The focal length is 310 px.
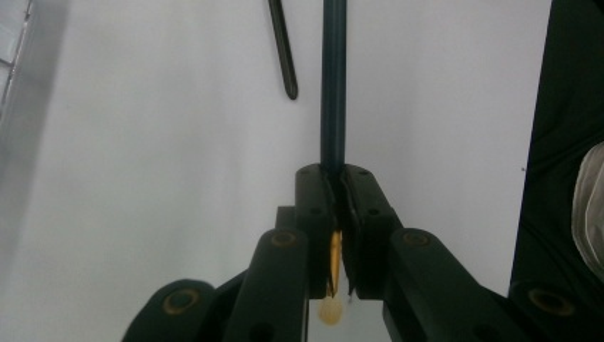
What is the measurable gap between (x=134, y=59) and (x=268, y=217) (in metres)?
0.114

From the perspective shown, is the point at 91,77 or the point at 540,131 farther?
the point at 540,131

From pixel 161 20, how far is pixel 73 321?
16.6 cm

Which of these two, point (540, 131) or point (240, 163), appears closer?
point (240, 163)

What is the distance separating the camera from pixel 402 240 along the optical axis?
6.8cm

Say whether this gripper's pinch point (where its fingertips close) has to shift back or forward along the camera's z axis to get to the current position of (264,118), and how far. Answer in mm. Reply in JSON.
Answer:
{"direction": "forward", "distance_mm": 63}

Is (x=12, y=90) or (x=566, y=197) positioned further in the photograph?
(x=566, y=197)

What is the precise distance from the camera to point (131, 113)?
16.7 cm

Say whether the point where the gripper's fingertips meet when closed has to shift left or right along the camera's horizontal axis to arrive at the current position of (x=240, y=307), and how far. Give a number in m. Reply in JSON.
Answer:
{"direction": "left", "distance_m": 0.020}

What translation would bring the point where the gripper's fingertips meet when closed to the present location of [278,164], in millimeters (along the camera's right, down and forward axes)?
(-23, -11, 62)

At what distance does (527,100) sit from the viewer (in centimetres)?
19.8

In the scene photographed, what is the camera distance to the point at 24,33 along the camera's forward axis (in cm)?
16.2

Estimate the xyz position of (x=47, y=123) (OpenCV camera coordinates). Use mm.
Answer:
(-134, -25, 161)

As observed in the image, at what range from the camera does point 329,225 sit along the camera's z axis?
75mm

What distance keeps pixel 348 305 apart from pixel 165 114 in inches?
5.80

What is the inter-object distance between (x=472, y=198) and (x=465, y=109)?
0.184 feet

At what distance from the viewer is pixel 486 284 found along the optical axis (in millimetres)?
188

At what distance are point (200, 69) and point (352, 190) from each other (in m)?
0.129

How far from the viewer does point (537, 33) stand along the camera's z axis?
0.664 ft

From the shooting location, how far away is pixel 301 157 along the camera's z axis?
178mm

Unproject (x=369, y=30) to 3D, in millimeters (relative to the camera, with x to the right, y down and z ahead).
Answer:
(41, -86, 189)

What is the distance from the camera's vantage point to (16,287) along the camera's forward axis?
0.153 metres

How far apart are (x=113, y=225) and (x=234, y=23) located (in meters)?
0.130

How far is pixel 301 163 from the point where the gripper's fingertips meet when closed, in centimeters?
6.6

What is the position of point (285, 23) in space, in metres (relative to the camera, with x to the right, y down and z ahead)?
(-0.010, -0.086, 0.180)
